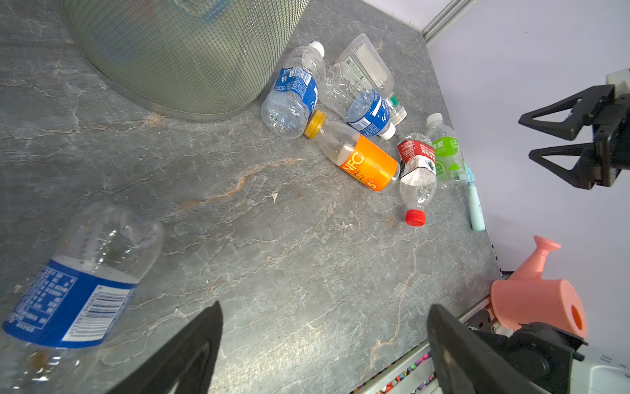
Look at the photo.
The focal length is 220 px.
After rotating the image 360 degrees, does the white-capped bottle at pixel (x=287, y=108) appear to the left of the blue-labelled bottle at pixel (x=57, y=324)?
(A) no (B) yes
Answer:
(A)
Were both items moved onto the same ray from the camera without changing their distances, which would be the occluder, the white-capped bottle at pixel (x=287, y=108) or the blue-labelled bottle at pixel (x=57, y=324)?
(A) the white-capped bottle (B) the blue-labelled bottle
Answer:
(B)
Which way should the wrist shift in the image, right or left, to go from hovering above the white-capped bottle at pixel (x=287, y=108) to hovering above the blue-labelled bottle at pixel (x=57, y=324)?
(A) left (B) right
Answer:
(A)
